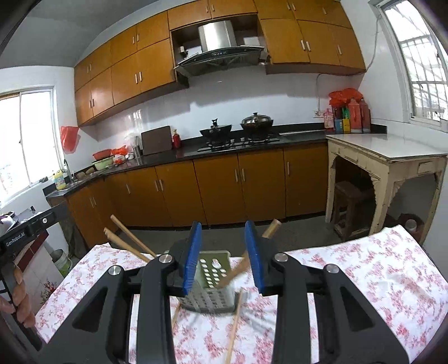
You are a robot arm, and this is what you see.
Camera-to-perforated metal utensil holder at (210, 283) range? Use a full sentence.
=> The range from the camera to the perforated metal utensil holder at (210, 283) is 0.34 meters.
Camera-to-point (310, 224) range? Use a full sentence.
=> The range from the camera to point (310, 224) is 1.45 meters.
Camera-to-point (256, 160) range? Use a full sentence.
=> The range from the camera to point (256, 160) is 1.39 meters.
Camera-to-point (197, 296) range? Use a full sentence.
=> The range from the camera to point (197, 296) is 0.28 meters.
Camera-to-point (262, 71) range? Use a full sentence.
=> The range from the camera to point (262, 71) is 1.61 meters.
Camera-to-point (186, 68) range? Use a full sentence.
=> The range from the camera to point (186, 68) is 1.39 meters.
In three-dimensional space, how far apart are point (256, 160) and point (186, 68)? Use a full sentence.
=> The distance separating point (256, 160) and point (186, 68) is roughly 1.12 meters.
is point (327, 162) closer than 0.52 meters to the camera
Answer yes or no.
=> no
